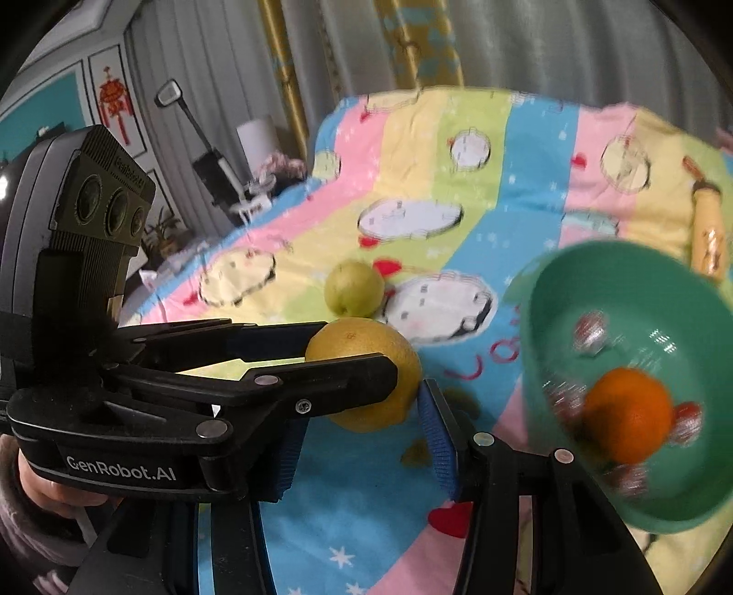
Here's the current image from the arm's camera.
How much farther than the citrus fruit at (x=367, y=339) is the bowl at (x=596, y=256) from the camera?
0.038 meters

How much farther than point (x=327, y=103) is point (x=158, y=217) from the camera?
0.950 meters

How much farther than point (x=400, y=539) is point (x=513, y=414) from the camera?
0.042 meters

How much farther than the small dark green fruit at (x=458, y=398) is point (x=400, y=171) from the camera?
0.319 meters

